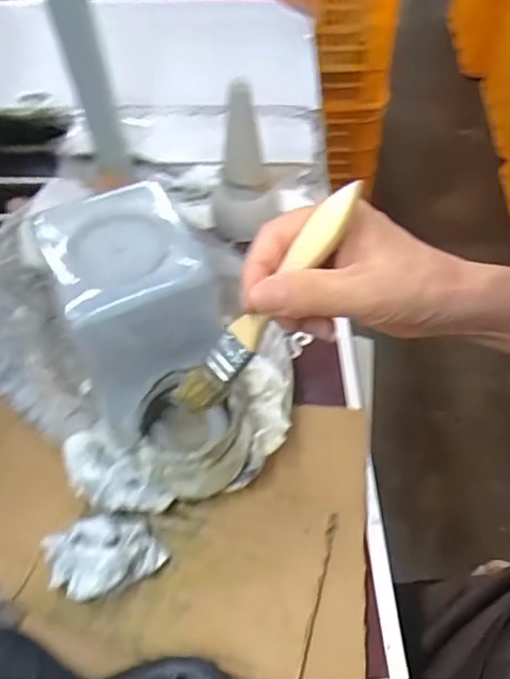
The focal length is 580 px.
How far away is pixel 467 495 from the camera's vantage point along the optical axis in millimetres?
1265

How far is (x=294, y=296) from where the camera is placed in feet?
0.90

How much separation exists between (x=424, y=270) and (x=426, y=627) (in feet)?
1.04

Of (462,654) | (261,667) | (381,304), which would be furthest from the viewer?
(462,654)

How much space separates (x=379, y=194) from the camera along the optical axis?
1.62 meters

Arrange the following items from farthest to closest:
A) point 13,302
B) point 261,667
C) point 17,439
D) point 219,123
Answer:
point 219,123
point 13,302
point 17,439
point 261,667

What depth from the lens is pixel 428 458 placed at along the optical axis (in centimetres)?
127.4

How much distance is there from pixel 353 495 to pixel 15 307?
0.32 meters

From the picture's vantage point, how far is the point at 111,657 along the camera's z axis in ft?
1.18

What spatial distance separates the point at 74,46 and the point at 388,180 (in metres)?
1.23

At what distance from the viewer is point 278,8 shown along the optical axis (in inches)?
31.90

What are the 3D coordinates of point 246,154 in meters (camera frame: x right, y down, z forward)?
(-0.007, -0.164, 0.528)

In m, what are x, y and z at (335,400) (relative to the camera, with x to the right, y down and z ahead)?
(0.069, 0.052, 0.490)

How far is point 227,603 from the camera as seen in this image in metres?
0.37

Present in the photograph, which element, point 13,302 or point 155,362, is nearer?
point 155,362

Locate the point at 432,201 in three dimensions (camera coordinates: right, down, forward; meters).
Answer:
(0.521, -0.403, 1.696)

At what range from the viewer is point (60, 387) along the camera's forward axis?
0.48m

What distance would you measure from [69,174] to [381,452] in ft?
2.81

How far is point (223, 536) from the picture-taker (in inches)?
15.91

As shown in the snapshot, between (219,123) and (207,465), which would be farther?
(219,123)

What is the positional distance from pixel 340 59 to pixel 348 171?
31.3cm
